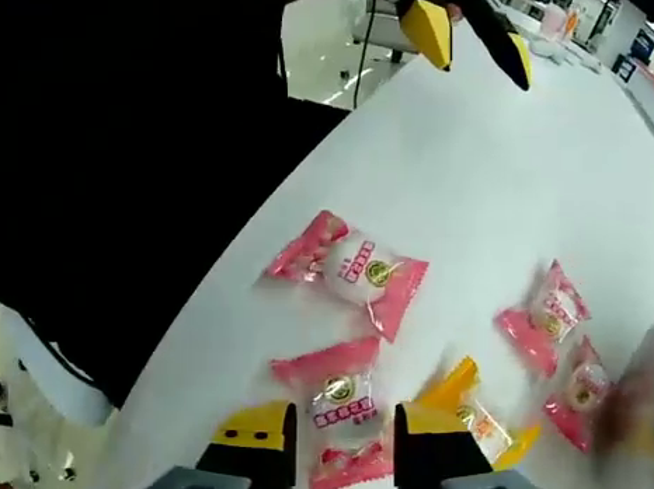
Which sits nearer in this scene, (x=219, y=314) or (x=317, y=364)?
(x=317, y=364)

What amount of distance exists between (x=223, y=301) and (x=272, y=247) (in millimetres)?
43

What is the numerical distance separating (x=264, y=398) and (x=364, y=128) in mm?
211

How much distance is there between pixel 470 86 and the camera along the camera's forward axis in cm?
29.8

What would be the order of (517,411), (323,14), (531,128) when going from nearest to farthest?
(517,411)
(531,128)
(323,14)

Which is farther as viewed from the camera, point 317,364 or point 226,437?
point 317,364

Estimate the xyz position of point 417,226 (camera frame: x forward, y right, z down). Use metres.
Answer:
(0.186, 0.058, -0.012)

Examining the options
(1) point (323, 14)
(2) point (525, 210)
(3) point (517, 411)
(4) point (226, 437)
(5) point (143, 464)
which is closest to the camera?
(4) point (226, 437)

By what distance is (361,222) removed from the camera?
0.607 feet

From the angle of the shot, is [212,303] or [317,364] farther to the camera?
[212,303]

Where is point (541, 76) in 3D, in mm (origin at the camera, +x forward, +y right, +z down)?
(380, 391, -328)

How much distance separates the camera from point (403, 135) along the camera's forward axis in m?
0.232

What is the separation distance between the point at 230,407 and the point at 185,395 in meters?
0.026

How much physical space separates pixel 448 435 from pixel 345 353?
0.218ft

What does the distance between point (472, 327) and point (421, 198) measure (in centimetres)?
9.4

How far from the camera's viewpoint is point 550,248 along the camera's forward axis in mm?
183

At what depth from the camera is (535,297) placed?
0.154m

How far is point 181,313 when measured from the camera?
0.497 feet

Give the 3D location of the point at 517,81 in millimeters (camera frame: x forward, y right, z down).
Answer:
(165, 140, -127)

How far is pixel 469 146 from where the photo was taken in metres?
0.233

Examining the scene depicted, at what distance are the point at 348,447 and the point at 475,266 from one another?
13.1cm

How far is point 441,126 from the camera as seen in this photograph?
0.243 metres

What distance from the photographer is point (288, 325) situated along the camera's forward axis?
5.95 inches
